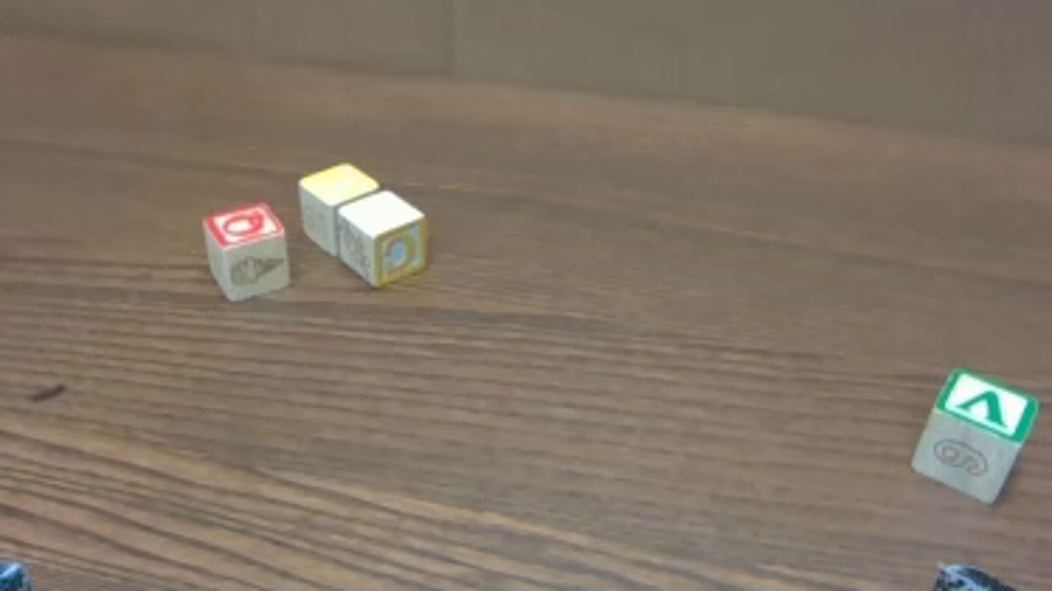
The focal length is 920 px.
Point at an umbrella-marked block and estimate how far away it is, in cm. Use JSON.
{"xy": [980, 420], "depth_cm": 30.7}
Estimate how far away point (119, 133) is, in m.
0.551
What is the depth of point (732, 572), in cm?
29.6
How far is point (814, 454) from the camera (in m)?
0.339
